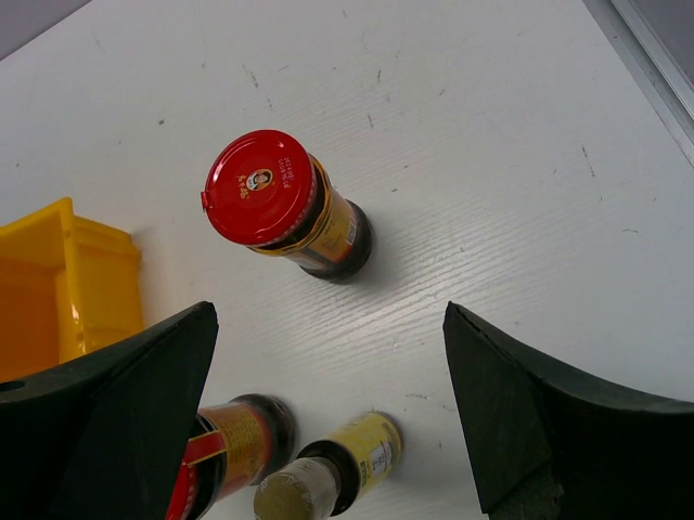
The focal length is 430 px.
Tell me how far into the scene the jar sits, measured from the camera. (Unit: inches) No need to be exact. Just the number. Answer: 9
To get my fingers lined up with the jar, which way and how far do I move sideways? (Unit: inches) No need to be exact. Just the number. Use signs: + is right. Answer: -1
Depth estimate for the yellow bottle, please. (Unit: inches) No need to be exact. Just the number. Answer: 8
